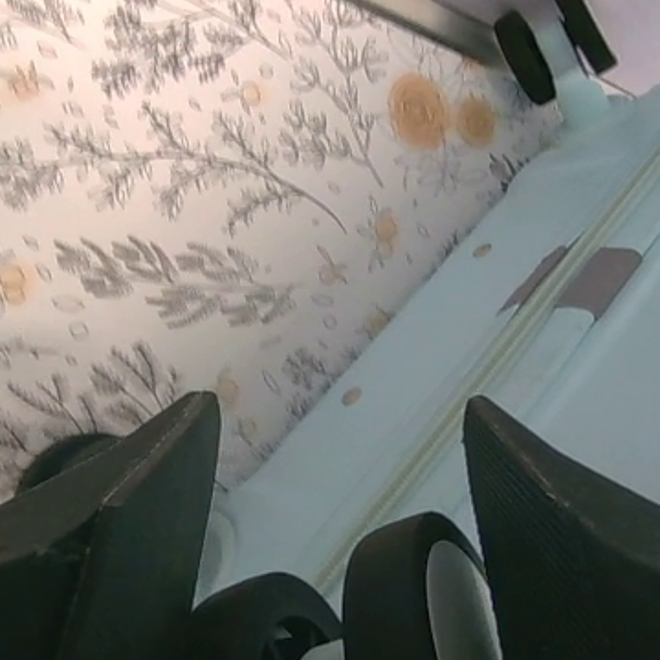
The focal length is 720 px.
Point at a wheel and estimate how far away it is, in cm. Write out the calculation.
Location: (512, 30)
Edge pixels: (505, 16), (544, 103)
Apparent size = √((544 - 505)² + (103 - 16)²) = 95 px
Physical size ≈ 5.1 cm
Distance = focal length · physical size / apparent size = 720 · 5.1 / 95 = 38.7 cm
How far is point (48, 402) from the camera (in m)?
0.274
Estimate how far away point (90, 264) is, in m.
0.280
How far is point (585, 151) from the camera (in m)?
0.363
